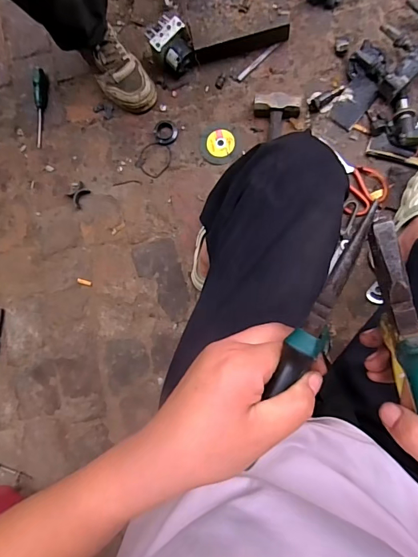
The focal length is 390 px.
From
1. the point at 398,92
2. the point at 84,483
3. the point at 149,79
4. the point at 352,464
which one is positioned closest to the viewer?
the point at 84,483

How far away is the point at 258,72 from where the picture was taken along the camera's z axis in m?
0.92

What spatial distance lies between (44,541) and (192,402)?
0.13 meters

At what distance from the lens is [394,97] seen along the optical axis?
0.84m

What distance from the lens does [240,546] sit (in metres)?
0.26

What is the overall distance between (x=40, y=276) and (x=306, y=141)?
0.77 meters

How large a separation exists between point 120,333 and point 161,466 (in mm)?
748

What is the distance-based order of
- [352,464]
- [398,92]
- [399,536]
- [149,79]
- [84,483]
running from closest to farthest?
[84,483]
[399,536]
[352,464]
[398,92]
[149,79]

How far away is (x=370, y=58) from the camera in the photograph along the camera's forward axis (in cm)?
83.1

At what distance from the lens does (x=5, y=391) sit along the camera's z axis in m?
0.98

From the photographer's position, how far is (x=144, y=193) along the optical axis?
95.3cm

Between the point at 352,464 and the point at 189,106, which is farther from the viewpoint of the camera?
the point at 189,106

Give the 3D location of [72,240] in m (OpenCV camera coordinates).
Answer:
(-0.338, -0.094, 0.973)

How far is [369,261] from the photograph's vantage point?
2.821 feet

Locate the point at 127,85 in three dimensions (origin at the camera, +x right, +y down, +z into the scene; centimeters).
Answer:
(-18.8, -44.4, 90.5)

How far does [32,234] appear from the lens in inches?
39.04

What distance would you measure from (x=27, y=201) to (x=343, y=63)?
0.82 m

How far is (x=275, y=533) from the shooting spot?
27.5cm

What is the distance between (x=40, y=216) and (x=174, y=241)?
352 millimetres

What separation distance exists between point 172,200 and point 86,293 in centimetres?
30.9

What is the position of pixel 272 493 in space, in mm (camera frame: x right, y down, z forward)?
(53, 177, 324)

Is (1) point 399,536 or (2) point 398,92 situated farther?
(2) point 398,92

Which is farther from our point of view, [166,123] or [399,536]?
[166,123]
